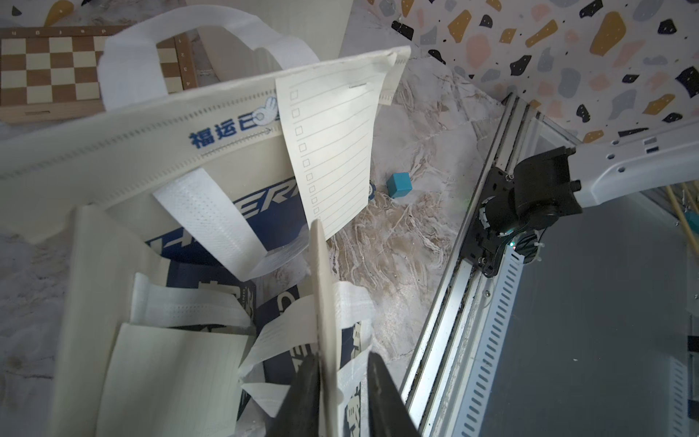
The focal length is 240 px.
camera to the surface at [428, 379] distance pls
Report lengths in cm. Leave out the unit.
36
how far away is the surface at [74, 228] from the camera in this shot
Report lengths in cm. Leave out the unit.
10
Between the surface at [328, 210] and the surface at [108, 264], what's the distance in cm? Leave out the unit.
13
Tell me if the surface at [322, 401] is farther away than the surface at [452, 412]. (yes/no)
no
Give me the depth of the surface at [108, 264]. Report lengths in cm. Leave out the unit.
11
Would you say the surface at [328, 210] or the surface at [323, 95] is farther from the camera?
surface at [328, 210]
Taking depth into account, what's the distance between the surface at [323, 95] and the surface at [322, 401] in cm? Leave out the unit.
13
